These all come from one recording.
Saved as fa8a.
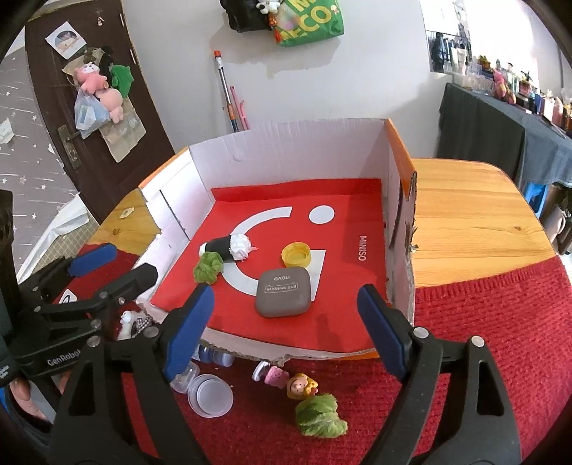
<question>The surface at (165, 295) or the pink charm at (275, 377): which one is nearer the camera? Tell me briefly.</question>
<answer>Going with the pink charm at (275, 377).</answer>
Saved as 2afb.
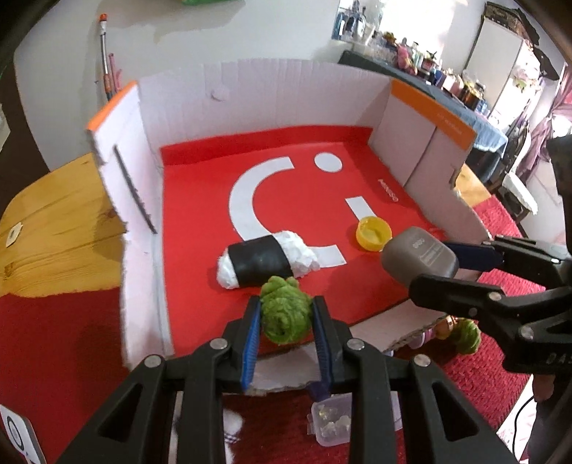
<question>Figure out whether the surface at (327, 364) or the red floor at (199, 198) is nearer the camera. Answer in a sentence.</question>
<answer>I'd say the surface at (327, 364).</answer>
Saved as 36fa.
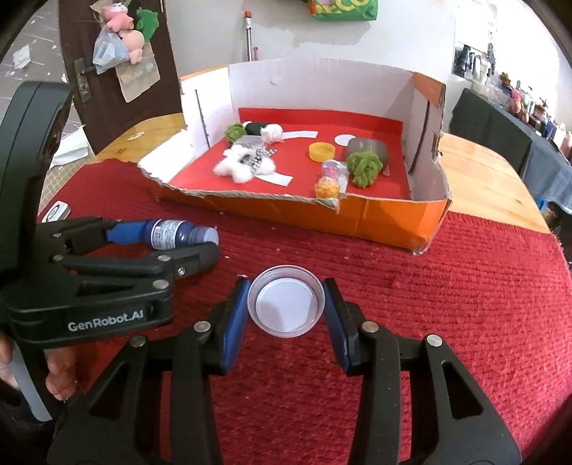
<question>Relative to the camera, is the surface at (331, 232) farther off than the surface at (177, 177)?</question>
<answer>No</answer>
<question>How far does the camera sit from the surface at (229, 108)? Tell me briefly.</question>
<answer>Approximately 12.0 inches.</answer>
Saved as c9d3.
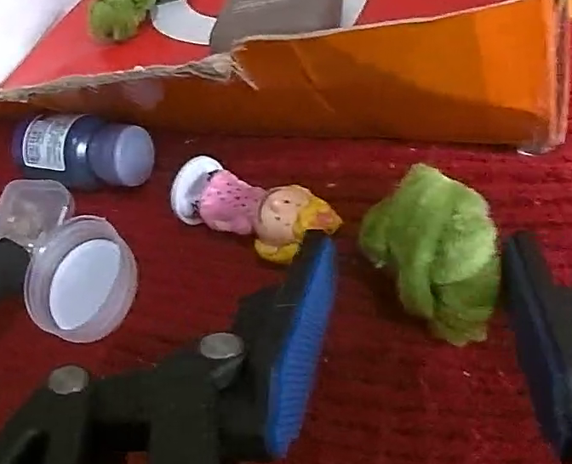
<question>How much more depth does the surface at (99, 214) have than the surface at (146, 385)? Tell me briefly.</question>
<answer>Around 4.1 inches, I think.</answer>
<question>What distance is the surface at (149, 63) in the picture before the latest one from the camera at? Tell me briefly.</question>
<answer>Somewhere near 34.4 inches.</answer>
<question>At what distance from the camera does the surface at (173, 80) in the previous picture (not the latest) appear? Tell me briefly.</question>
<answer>Approximately 45.3 inches.</answer>
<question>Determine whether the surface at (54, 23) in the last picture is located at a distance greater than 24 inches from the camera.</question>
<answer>No</answer>
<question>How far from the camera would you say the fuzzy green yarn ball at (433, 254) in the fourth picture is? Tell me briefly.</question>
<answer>Roughly 4.1 inches.</answer>
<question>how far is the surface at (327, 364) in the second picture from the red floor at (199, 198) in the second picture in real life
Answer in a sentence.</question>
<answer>That's roughly 6.7 inches.</answer>
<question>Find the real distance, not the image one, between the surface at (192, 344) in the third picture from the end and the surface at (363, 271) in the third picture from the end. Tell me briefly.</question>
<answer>Straight line: 5.2 inches.</answer>
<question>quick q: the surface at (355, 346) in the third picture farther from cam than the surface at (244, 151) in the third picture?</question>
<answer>No</answer>
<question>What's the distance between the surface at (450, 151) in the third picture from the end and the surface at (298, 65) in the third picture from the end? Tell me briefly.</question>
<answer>roughly 6.7 inches</answer>
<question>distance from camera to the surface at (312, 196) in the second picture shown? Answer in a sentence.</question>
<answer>I'd estimate 8.1 inches.</answer>
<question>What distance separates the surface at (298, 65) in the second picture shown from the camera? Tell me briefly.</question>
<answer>Maybe 6.9 inches.</answer>
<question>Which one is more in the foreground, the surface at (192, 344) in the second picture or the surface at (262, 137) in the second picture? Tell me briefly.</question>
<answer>The surface at (192, 344) in the second picture.</answer>
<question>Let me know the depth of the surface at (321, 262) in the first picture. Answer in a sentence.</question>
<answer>Its depth is about 8.8 inches.</answer>
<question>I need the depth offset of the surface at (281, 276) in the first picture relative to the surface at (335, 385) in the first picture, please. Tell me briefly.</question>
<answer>Roughly 2.6 inches.</answer>
